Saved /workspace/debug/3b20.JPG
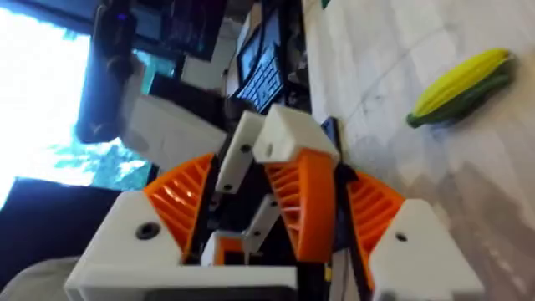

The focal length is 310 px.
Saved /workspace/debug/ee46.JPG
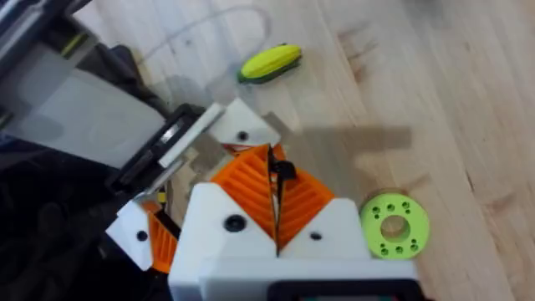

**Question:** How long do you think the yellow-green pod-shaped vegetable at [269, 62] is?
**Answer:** About 3.7in.

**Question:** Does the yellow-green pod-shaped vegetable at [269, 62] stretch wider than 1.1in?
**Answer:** Yes.

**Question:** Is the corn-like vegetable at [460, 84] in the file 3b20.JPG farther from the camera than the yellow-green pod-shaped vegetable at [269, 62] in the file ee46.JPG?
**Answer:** No.

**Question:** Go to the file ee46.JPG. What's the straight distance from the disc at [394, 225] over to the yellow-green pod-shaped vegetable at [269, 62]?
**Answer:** About 11.0in.

